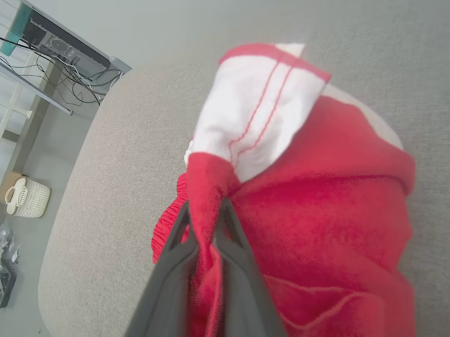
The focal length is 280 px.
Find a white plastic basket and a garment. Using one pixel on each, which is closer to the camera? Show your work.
White plastic basket: pixel (28, 194), depth ≈ 138.9 cm
Garment: pixel (263, 123), depth ≈ 9.2 cm
Depths: 9.2 < 138.9
Answer: garment
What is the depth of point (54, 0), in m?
0.775
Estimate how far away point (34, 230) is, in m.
1.515
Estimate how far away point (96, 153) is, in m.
0.461
